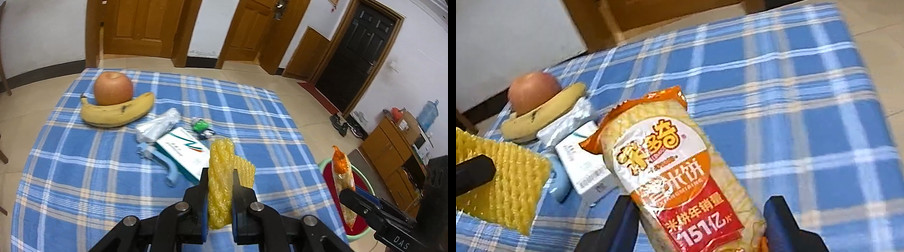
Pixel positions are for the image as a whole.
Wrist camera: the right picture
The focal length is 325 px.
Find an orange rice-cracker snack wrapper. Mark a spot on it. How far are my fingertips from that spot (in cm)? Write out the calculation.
Where the fingertips would meet: pixel (702, 210), depth ≈ 12.9 cm
Orange rice-cracker snack wrapper: pixel (694, 209), depth ≈ 11.0 cm
Ahead = object depth − fingertip depth = 11.0 − 12.9 = -1.9 cm
Right of the fingertips ≈ -0.3 cm
Down from the fingertips ≈ -0.6 cm
Straight-line distance = √(ahead² + right² + down²) = √((-1.9)² + (-0.3)² + (-0.6)²) = 2.0 cm
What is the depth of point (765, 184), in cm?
23.9
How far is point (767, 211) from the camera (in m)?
0.113
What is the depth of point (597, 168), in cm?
28.0
